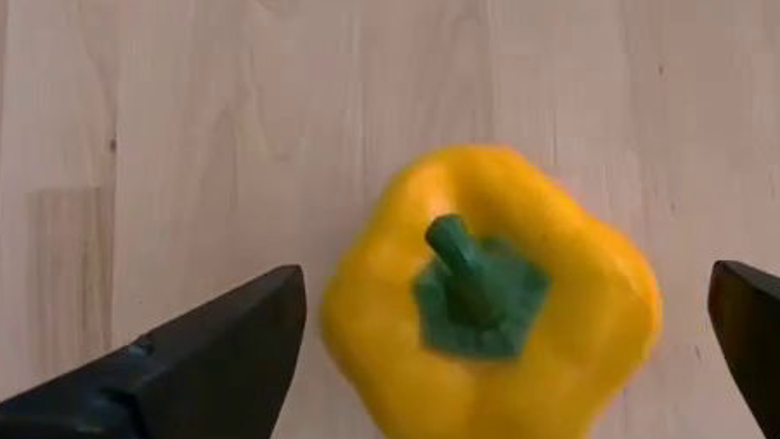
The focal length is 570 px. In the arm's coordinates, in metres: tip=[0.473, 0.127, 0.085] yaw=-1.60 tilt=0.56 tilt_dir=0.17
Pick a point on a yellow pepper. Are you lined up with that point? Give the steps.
Yellow pepper: pixel (489, 313)
Spot straight below the gripper: (501, 297)
Error right in the picture ≈ -0.003 m
Error up in the picture ≈ -0.003 m
Picture right, in the arm's axes = (cos(yaw), sin(yaw)) = (cos(-1.60), sin(-1.60)) = (-0.029, -1.000)
Picture up, in the arm's axes = (-sin(yaw), cos(yaw)) = (1.000, -0.029)
Move = error right * picture right + error up * picture up = -0.003 * (-0.029, -1.000) + (-0.003) * (1.000, -0.029) = (-0.003, 0.003) m
New position = tip + move = (0.473, 0.127) + (-0.003, 0.003) = (0.470, 0.130) m
Distance to move = sqrt((-0.003)^2 + 0.003^2) = 0.004 m
Lined up (within 0.02 m)? 0.004 < 0.02, so yes
